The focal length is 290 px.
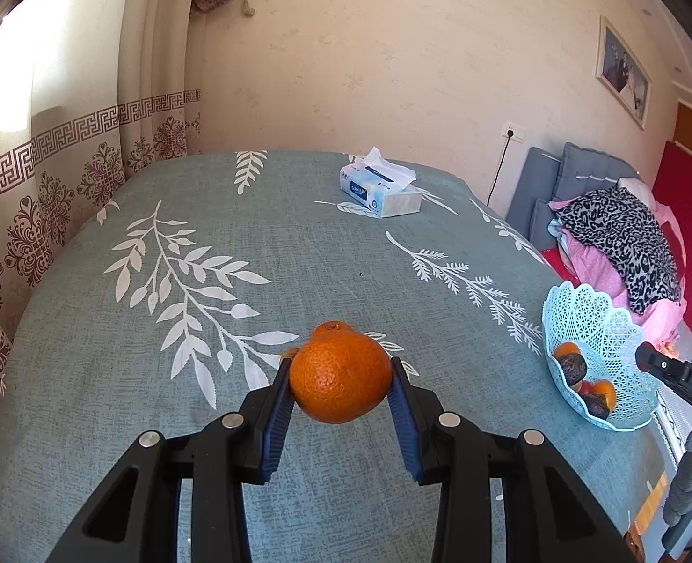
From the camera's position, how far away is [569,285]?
29.9cm

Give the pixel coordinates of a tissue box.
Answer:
(382, 193)

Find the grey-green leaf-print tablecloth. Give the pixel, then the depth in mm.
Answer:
(204,404), 187 mm

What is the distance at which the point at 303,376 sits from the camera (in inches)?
3.78

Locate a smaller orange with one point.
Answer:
[332,326]

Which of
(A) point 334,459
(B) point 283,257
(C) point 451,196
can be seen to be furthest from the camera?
(C) point 451,196

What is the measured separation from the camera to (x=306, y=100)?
1.00 m

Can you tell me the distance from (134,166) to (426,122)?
1184 millimetres

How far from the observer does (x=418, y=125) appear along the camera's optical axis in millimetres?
1164

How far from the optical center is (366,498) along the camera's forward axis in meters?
0.15

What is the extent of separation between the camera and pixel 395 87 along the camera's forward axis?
1.03 metres

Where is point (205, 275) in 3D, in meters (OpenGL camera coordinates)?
(-0.157, 0.008, -0.295)

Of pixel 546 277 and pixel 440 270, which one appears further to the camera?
pixel 546 277

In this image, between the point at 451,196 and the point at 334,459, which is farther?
the point at 451,196

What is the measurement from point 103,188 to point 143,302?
0.38 m

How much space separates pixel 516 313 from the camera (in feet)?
1.09

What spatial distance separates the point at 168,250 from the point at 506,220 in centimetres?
181.6

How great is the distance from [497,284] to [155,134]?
897 mm

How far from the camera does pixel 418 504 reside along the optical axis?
0.498ft

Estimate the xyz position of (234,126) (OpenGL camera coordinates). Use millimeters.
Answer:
(-454, 641, -998)
